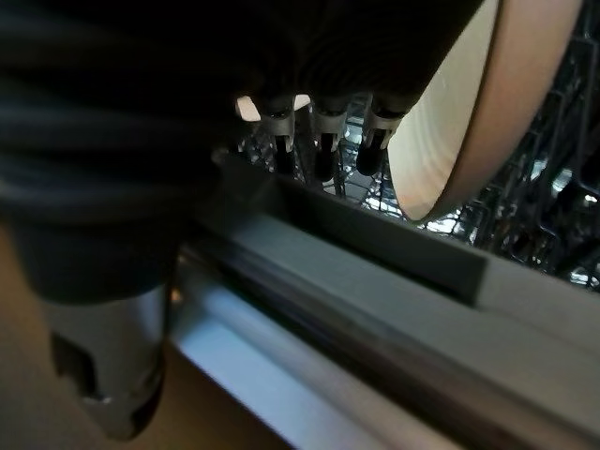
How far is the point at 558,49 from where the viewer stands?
0.08 metres

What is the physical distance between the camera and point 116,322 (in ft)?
0.21

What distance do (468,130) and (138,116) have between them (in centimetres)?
10.2

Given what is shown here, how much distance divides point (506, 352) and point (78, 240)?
81 mm

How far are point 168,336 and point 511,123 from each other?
0.413 feet

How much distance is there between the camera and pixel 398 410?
64 mm

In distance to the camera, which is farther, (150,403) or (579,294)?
(150,403)

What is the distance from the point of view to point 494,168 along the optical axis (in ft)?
0.38

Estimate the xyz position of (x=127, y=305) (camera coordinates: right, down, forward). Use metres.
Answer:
(-0.034, 0.014, 0.063)

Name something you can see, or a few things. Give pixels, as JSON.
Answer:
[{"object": "pale plate", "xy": [468, 121]}, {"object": "rack", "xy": [543, 215]}]

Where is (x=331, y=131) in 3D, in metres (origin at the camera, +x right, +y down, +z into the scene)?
(0.024, -0.058, 0.159)

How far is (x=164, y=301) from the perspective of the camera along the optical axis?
0.07m

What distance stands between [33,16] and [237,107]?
0.112ft

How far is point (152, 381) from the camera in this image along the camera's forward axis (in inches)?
3.16

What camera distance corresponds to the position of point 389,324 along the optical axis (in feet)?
0.19

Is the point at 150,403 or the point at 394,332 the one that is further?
the point at 150,403

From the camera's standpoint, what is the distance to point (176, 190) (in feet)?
0.19
